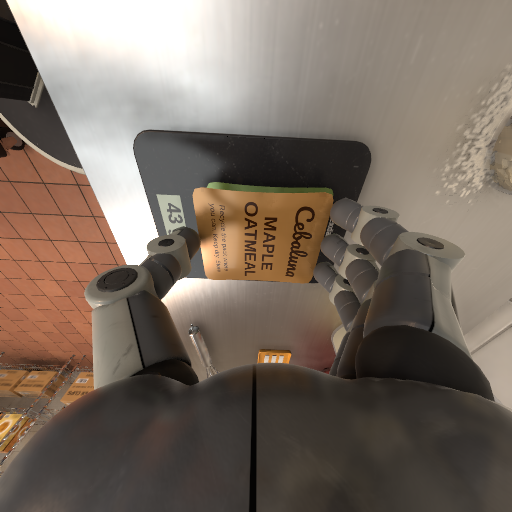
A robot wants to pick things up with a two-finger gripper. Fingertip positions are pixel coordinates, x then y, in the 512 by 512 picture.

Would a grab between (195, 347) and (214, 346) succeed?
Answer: Yes

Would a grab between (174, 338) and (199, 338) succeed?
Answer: No

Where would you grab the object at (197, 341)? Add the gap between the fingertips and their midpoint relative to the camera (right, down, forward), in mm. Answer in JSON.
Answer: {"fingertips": [[186, 338], [220, 350]], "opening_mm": 76, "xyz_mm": [-107, 181, 369]}

